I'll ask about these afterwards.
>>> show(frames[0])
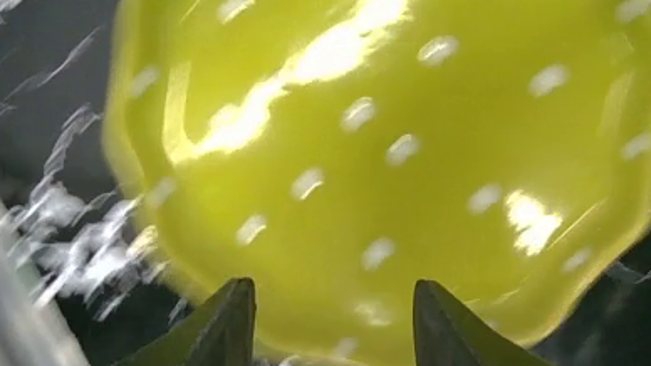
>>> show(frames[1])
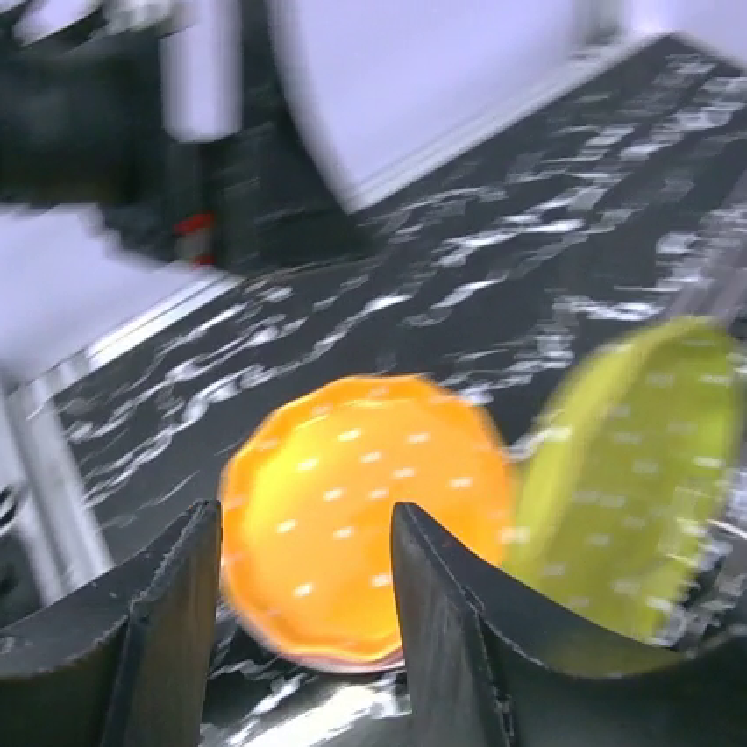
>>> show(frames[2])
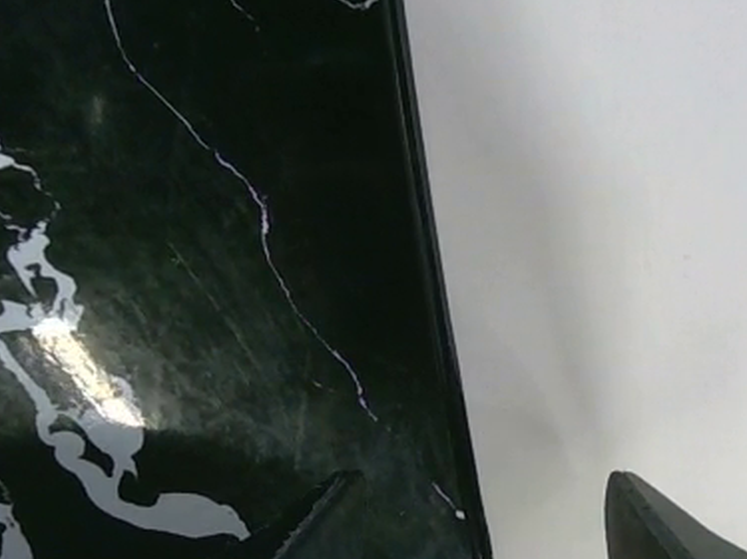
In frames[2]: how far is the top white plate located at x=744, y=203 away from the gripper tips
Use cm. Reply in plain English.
Straight-line range from the fingertips to the top white plate located at x=744, y=203: 7.5 cm.
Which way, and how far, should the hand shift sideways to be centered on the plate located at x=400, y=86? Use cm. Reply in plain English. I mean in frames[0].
Relative to the jaws, the side-to-side position of the plate located at x=400, y=86 is 2.4 cm to the right.
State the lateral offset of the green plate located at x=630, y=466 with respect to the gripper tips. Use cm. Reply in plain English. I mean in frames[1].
The off-center distance of the green plate located at x=630, y=466 from the gripper centerline is 14.8 cm to the right.
